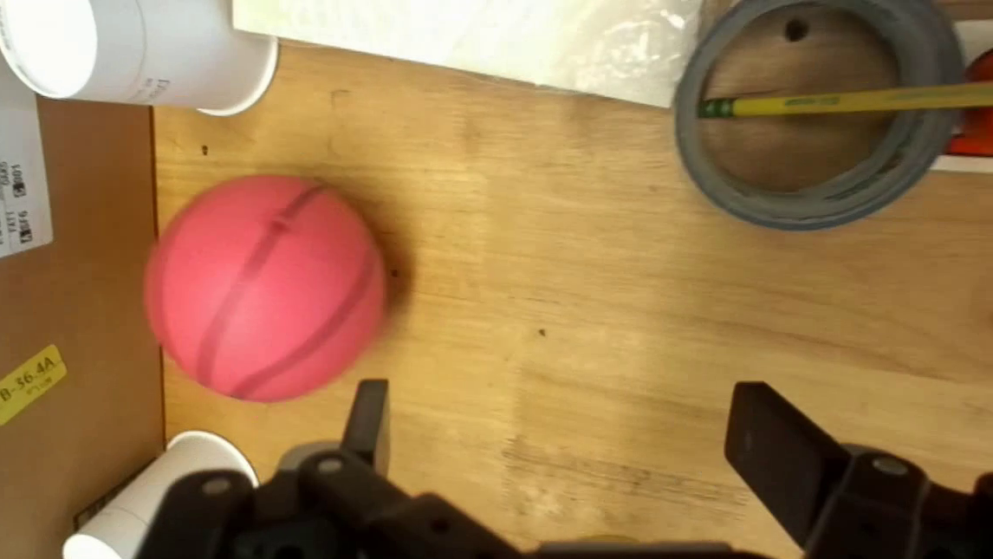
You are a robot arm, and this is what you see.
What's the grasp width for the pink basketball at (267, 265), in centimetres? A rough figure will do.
11 cm.
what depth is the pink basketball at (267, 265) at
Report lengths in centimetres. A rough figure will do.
28 cm.
